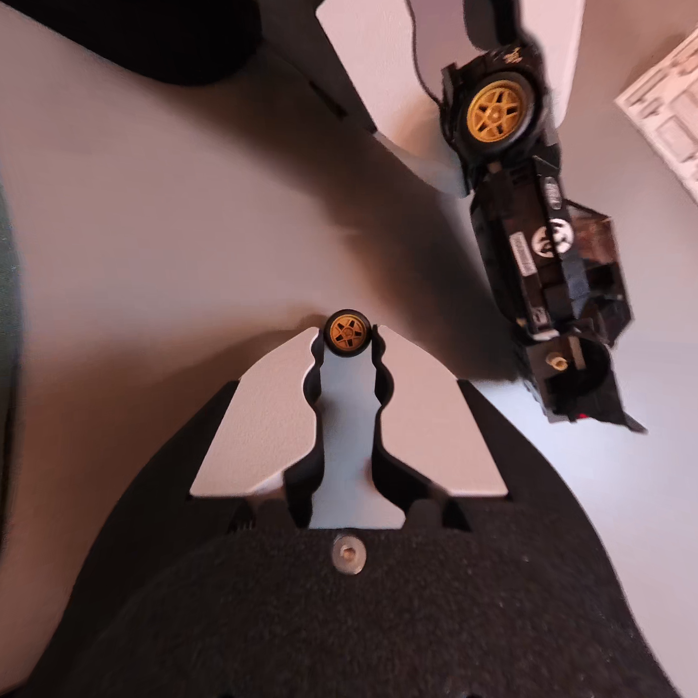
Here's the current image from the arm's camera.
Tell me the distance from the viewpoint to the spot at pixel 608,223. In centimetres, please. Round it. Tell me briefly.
In this image, the depth of the spot at pixel 608,223 is roughly 11 cm.
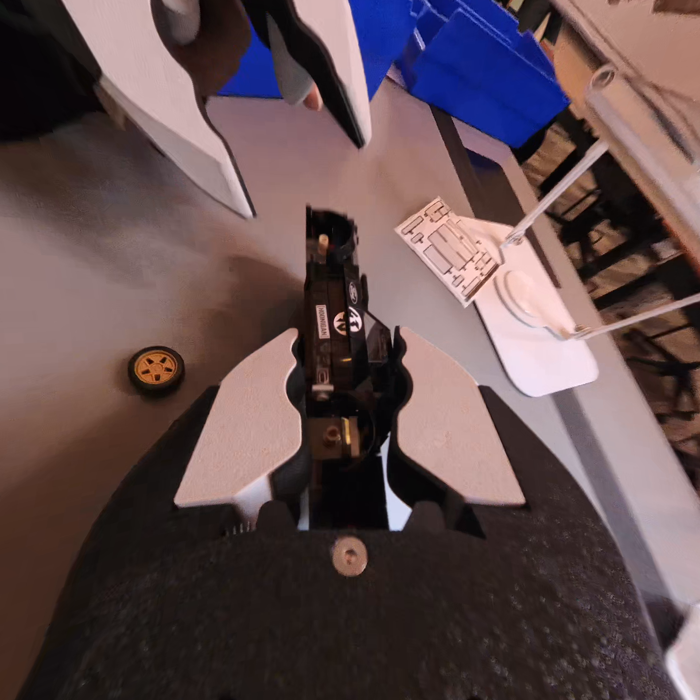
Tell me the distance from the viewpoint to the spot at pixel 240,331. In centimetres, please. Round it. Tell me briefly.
In this image, the depth of the spot at pixel 240,331 is roughly 19 cm.
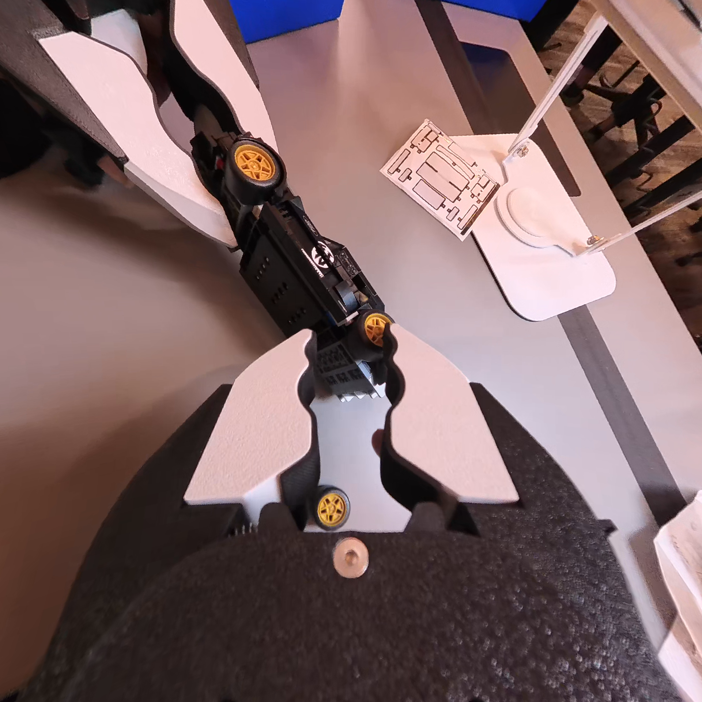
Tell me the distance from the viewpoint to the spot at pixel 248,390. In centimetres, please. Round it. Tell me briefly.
In this image, the depth of the spot at pixel 248,390 is roughly 9 cm.
